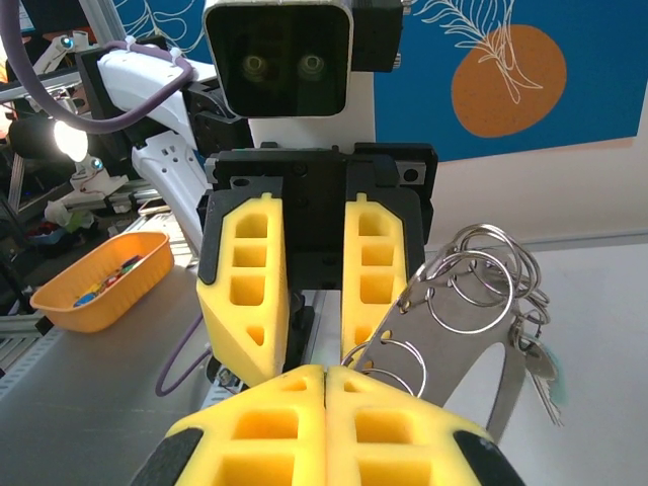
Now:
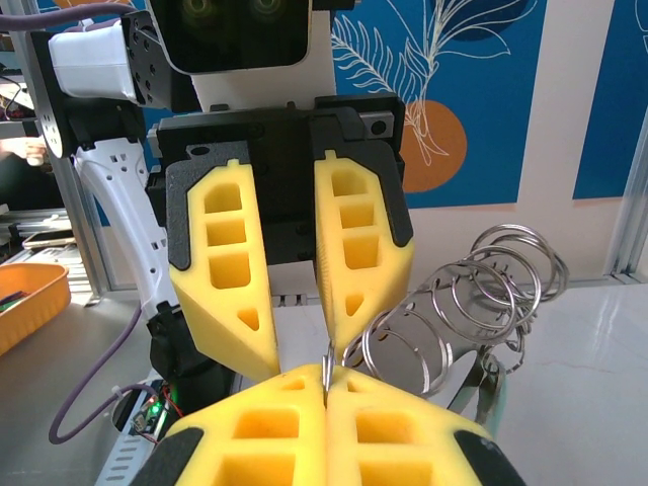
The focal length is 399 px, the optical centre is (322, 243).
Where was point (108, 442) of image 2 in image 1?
[202, 392]
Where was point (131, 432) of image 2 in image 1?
[220, 385]
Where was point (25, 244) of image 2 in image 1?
[141, 211]
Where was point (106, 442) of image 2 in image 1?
[201, 392]
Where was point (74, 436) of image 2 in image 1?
[175, 389]
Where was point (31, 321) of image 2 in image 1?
[144, 283]
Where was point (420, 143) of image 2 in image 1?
[506, 77]
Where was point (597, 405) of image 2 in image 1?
out of view
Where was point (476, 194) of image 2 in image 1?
[580, 132]
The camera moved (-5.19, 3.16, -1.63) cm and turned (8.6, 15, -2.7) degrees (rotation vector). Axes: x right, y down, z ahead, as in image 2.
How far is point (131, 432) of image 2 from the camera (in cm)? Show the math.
In image 1: (220, 385)
Lens distortion: small
Corrected for the turn = (220, 385) rotated by (-8.6, -15, 2.7) degrees = (75, 471)
Parallax in x = 75 − 131 = -56 px
Pixels from centre = 75 − 322 = -247 px
Depth = (focal length × move right − pixels from centre × move ahead) ÷ parallax = (399 × (-5.19) − (-247) × (-1.63)) ÷ (-56) = (-2070.81 − 402.61) ÷ (-56) = -2473.42 ÷ (-56) = 44.2 cm
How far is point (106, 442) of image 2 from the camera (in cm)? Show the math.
In image 1: (201, 392)
Lens distortion: small
Corrected for the turn = (201, 392) rotated by (-8.6, -15, 2.7) degrees = (48, 482)
Parallax in x = 48 − 106 = -58 px
Pixels from centre = 48 − 322 = -274 px
Depth = (focal length × move right − pixels from centre × move ahead) ÷ parallax = (399 × (-5.19) − (-274) × (-1.63)) ÷ (-58) = (-2070.81 − 446.62) ÷ (-58) = -2517.43 ÷ (-58) = 43.4 cm
